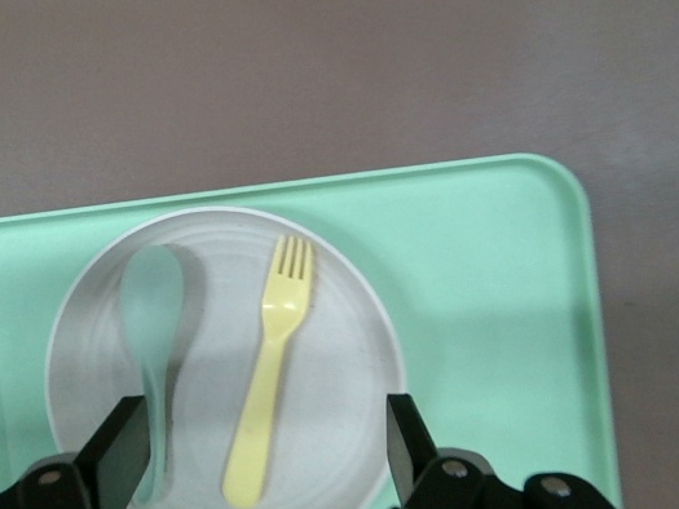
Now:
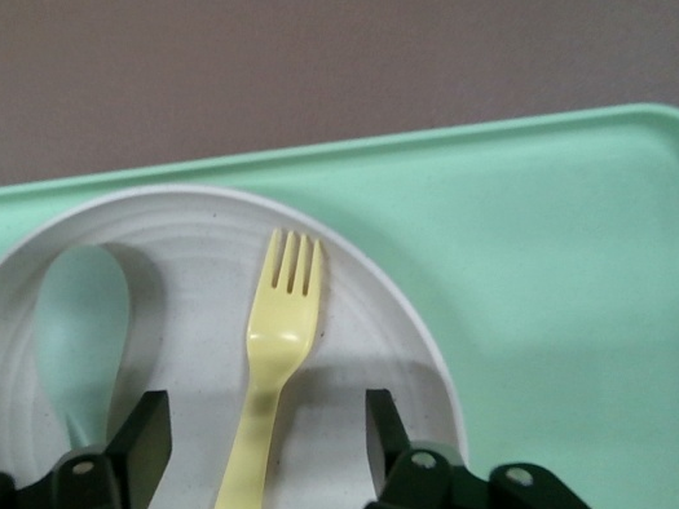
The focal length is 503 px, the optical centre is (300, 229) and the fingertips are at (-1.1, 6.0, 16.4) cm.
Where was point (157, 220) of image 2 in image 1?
[200, 228]
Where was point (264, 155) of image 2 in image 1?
[273, 185]
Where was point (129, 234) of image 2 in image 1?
[182, 238]
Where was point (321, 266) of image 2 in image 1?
[311, 260]
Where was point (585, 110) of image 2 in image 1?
[487, 156]
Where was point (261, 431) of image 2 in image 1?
[270, 371]
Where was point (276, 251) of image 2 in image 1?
[281, 250]
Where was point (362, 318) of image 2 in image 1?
[339, 294]
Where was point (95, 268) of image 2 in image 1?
[160, 261]
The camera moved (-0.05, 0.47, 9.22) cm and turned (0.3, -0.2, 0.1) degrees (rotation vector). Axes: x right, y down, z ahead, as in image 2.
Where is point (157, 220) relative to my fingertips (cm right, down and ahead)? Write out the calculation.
Same point in image 1: (200, 228)
Lens distortion: small
Without the rotation = (200, 228) rotated by (-0.3, 0.2, -0.1) degrees = (202, 231)
Shift in x = 202 − 157 = 45 px
Pixels from centre = 202 − 300 = -98 px
Depth = (focal length × move right − pixels from centre × move ahead) / shift = (503 × (-0.05) − (-98) × 9.22) / 45 = (-25.15 − (-903.56)) / 45 = 878.41 / 45 = 19.5 cm
Right of the camera = (x − centre x) × depth / focal length = (157 − 300) × 19.5 / 503 = -5.5 cm
Down from the camera = (y − centre y) × depth / focal length = (220 − 229) × 19.5 / 503 = -0.3 cm
Offset = (right, down, depth) − fingertips = (-5.5, -0.3, 19.5) − (-1.1, 6.0, 16.4) = (-4.4, -6.3, 3.1) cm
Would closing now pinch that exact spot? no
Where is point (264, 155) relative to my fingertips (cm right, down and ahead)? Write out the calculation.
Same point in image 1: (273, 185)
Lens distortion: small
Without the rotation = (273, 185) rotated by (-0.3, 0.2, -0.1) degrees = (275, 188)
Shift in y = 188 − 155 = 33 px
Pixels from centre = 188 − 229 = -41 px
Depth = (focal length × move down − pixels from centre × move ahead) / shift = (503 × 0.47 − (-41) × 9.22) / 33 = (236.41 − (-378.02)) / 33 = 614.43 / 33 = 18.6 cm
Right of the camera = (x − centre x) × depth / focal length = (264 − 300) × 18.6 / 503 = -1.3 cm
Down from the camera = (y − centre y) × depth / focal length = (155 − 229) × 18.6 / 503 = -2.7 cm
Offset = (right, down, depth) − fingertips = (-1.3, -2.7, 18.6) − (-1.1, 6.0, 16.4) = (-0.2, -8.7, 2.2) cm
Would closing now pinch that exact spot? no
